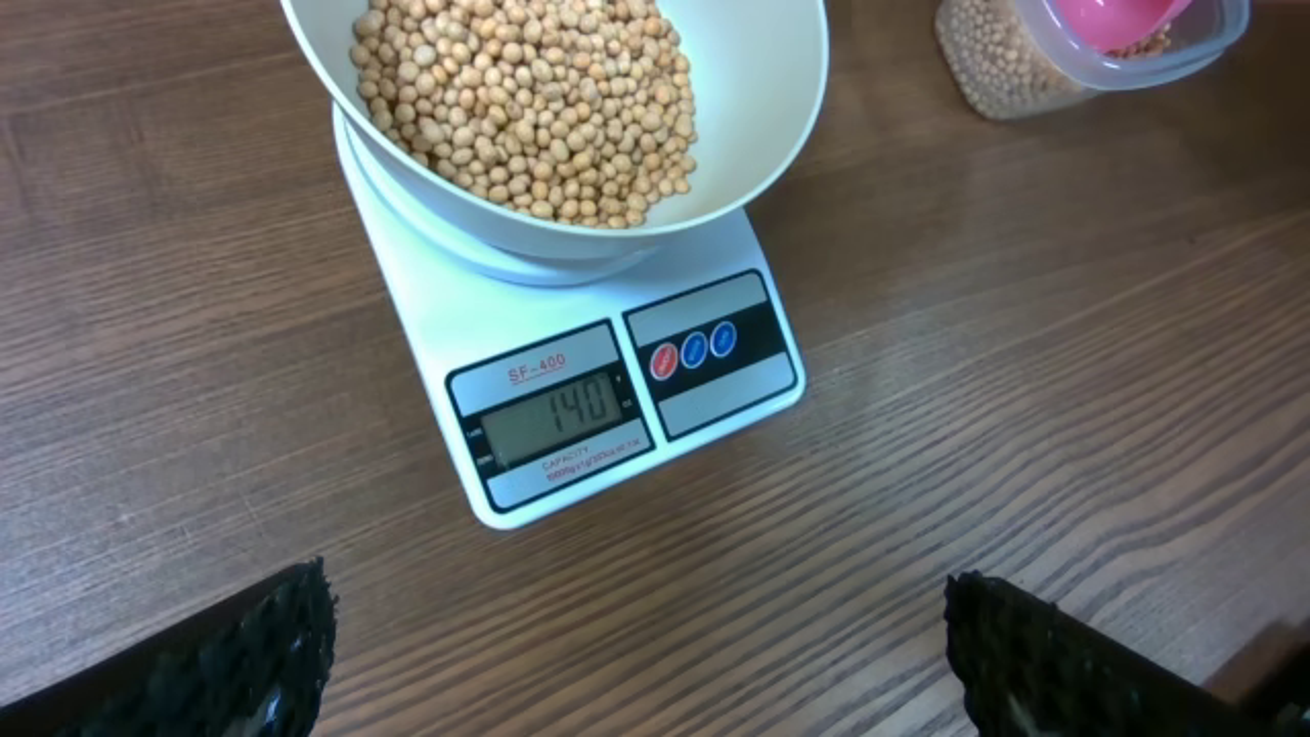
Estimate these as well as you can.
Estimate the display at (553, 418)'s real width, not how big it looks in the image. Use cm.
approx. 2.0 centimeters
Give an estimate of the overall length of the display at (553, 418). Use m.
approx. 0.051 meters
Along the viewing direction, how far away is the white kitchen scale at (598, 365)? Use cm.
approx. 26.2 centimeters
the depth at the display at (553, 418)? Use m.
approx. 0.254 meters
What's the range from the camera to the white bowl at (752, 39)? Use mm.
approx. 251 millimeters
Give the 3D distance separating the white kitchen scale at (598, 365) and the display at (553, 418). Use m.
approx. 0.027 meters
